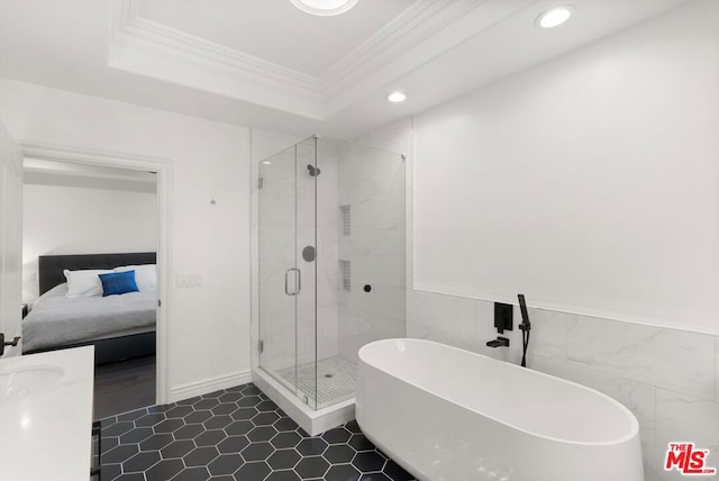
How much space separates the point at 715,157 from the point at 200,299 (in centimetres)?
349

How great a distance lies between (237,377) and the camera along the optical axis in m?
3.24

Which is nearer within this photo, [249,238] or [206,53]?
[206,53]

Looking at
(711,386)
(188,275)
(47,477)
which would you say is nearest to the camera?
(47,477)

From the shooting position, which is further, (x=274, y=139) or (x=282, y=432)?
(x=274, y=139)

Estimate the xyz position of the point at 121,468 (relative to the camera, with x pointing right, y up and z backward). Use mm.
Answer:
(-1432, -1371, -2055)

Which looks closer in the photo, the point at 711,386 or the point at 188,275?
the point at 711,386

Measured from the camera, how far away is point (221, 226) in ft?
10.3

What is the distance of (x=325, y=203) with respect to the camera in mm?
3334

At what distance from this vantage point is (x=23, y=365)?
1.53 meters

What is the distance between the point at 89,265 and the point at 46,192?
1252 millimetres

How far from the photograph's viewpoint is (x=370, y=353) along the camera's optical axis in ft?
8.03

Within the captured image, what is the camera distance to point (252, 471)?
2.03m

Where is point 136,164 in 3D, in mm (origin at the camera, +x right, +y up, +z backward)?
(-1768, 601, -2703)

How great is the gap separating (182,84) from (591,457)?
306 centimetres

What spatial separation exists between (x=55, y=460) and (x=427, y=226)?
2.54 metres

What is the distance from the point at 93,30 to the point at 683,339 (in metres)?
3.33

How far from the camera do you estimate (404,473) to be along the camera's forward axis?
2.02 m

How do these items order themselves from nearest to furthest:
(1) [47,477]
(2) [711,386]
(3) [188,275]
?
(1) [47,477]
(2) [711,386]
(3) [188,275]

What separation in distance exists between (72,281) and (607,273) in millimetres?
6270

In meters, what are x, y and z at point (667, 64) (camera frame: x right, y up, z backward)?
(1.53, 0.87, -1.69)

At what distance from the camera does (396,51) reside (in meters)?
2.30

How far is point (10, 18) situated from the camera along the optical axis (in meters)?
1.66
